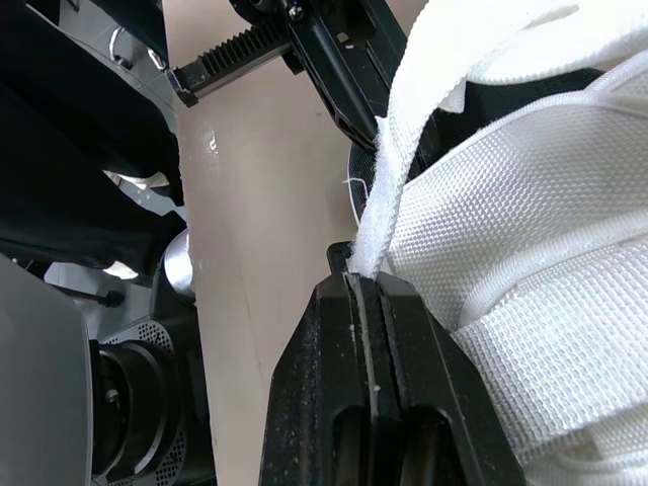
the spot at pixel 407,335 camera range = 7 cm.
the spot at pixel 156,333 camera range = 30 cm.
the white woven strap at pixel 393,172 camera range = 8 cm.
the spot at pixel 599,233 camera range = 8 cm.
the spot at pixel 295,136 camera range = 21 cm.
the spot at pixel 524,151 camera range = 10 cm.
